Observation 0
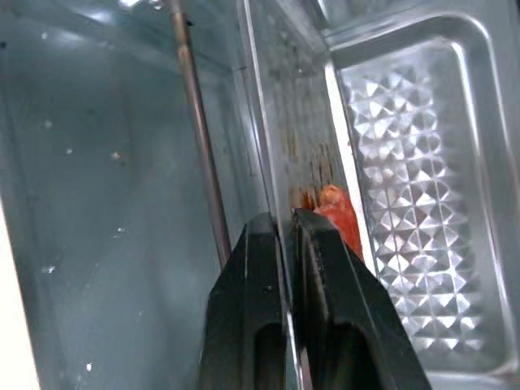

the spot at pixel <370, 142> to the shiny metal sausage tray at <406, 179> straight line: 34 millimeters
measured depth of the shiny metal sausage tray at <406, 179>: 208 millimeters
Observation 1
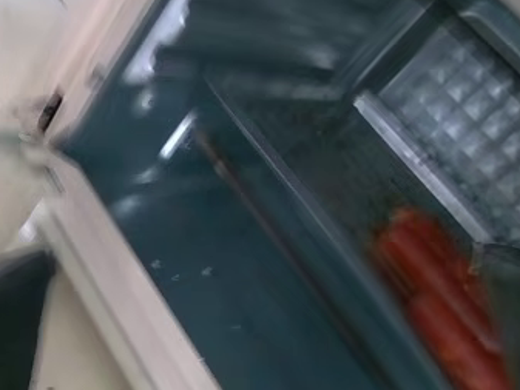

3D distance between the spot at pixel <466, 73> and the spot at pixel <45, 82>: 256 millimeters
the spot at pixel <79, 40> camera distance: 221 millimeters
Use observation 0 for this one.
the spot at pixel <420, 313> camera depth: 202 millimeters
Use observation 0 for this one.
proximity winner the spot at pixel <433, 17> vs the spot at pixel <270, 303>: the spot at pixel <270, 303>
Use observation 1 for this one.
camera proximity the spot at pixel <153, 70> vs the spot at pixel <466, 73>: the spot at pixel <153, 70>
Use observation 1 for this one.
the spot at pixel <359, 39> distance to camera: 369 millimeters
